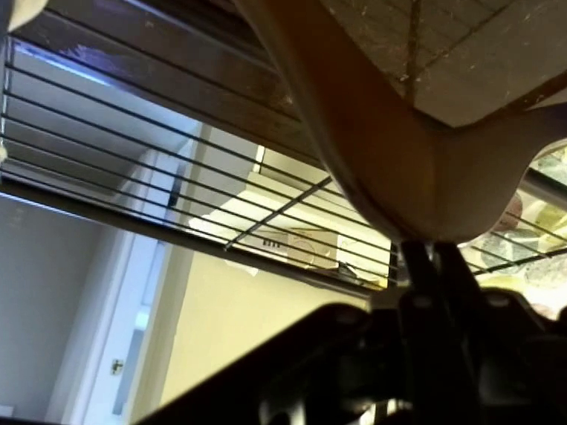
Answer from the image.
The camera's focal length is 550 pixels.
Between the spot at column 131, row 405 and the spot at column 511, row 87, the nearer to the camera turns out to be the spot at column 511, row 87.
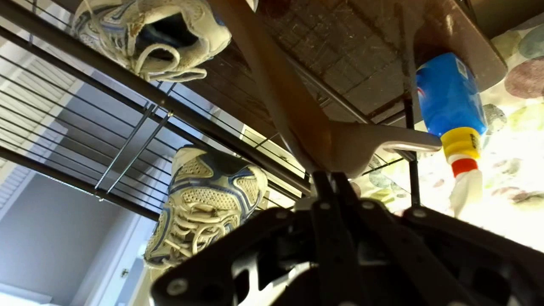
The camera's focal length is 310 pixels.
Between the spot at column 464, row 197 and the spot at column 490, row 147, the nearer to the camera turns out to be the spot at column 464, row 197.
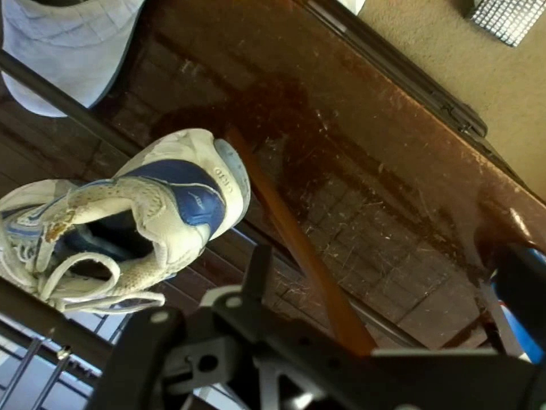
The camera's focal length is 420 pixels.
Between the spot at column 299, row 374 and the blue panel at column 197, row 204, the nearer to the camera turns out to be the spot at column 299, row 374.
